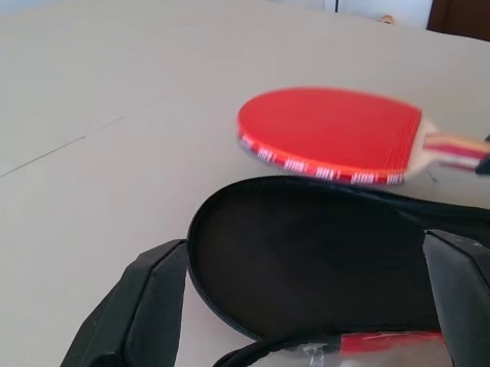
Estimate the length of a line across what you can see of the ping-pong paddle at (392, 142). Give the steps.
Physical size ≈ 20.6 cm
Edge pixels: (238, 120), (484, 156)
Size in the image = √((484 − 238)² + (156 − 120)²) = 249 px
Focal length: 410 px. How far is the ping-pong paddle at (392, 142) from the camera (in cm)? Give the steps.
Depth = focal length × physical size ÷ size in the image = 410 × 20.6 ÷ 249 = 33.9 cm
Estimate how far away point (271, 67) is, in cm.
61.4
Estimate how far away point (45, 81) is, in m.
0.561
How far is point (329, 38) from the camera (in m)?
0.710
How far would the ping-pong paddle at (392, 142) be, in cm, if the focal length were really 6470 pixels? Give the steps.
Depth = focal length × physical size ÷ size in the image = 6470 × 20.6 ÷ 249 = 535.3 cm
